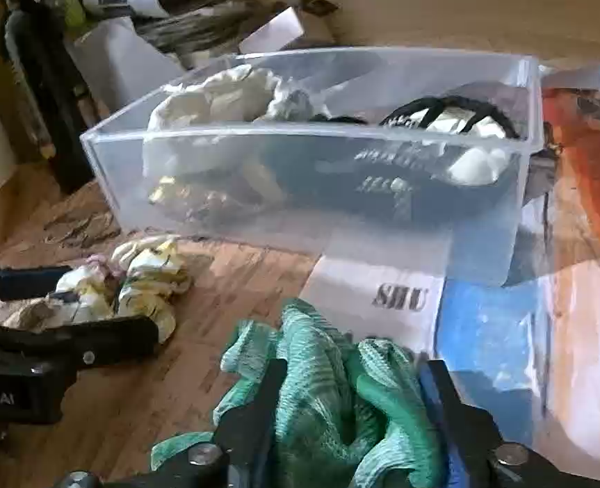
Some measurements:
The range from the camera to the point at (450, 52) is 0.263 meters.
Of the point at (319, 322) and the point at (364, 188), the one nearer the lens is the point at (319, 322).
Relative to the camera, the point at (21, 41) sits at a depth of 0.325 meters.
